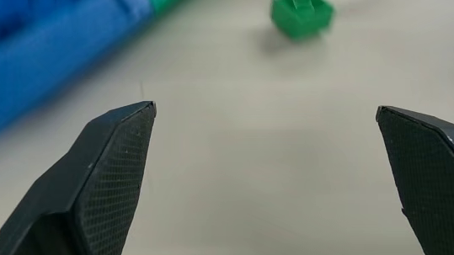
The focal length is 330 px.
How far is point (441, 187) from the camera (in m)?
0.070
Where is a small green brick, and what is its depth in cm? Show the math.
Position in the image: (302, 14)
Endpoints: (272, 20), (332, 6)
Size in the image = √((332 - 272)² + (20 - 6)²) = 62 px
Real size ≈ 4.2 cm
Depth = focal length × real size / size in the image = 330 × 4.2 / 62 = 22.4 cm
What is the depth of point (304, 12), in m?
0.225
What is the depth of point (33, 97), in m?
0.148
